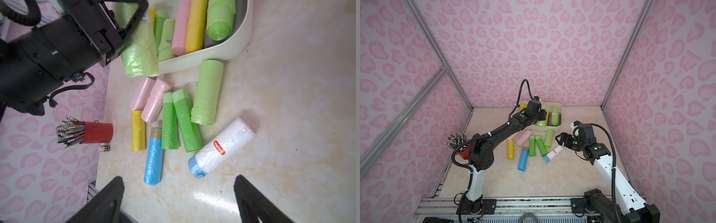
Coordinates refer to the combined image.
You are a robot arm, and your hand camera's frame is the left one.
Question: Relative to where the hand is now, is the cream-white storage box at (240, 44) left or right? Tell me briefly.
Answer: Right, I think.

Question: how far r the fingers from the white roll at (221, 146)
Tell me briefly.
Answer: 17.1 cm from the fingertips.

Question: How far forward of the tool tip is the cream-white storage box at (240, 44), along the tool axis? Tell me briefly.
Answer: 21.4 cm or so.

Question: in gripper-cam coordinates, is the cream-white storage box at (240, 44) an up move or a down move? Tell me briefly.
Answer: Go up.

